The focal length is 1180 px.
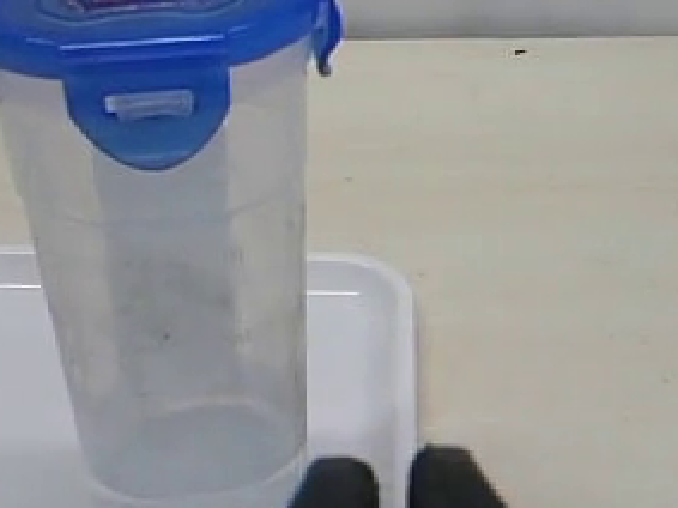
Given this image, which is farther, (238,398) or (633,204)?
(633,204)

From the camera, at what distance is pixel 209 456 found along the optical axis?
318 millimetres

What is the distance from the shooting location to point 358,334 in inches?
18.09

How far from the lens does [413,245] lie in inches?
20.28

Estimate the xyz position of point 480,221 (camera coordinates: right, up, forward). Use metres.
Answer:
(0.064, 0.015, 0.530)

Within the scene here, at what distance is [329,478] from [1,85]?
16.8 cm

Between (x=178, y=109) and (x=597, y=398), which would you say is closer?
(x=178, y=109)

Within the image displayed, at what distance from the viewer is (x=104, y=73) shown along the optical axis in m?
0.23

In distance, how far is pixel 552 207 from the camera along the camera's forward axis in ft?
1.78

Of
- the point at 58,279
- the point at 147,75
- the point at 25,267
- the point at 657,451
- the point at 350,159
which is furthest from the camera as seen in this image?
the point at 350,159

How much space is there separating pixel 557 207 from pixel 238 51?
0.32 metres

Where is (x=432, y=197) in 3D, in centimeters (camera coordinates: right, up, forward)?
(4.4, 2.6, 54.9)

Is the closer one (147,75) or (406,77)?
(147,75)

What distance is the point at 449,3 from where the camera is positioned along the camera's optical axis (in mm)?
699

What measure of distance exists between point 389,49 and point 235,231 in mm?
442

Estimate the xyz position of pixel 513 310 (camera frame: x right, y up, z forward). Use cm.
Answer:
(7.0, -2.3, 47.4)

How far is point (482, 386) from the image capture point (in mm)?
434

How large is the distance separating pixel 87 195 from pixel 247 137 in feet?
0.12

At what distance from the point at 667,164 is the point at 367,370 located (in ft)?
0.72

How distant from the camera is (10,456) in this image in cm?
40.2

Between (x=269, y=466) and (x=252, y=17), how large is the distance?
0.448ft

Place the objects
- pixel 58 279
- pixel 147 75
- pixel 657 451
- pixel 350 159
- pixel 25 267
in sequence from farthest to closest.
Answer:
pixel 350 159
pixel 25 267
pixel 657 451
pixel 58 279
pixel 147 75

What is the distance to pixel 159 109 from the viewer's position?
0.792 ft
